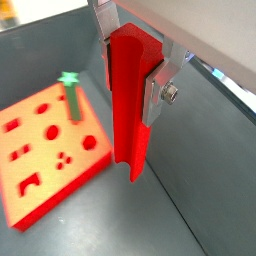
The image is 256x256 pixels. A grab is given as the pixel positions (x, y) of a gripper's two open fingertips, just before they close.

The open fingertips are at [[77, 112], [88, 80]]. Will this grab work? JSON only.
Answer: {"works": false, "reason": "slips"}

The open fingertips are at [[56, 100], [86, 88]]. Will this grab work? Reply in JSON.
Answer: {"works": true}

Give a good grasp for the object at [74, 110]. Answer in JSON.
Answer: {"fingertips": [[58, 95], [83, 88]]}

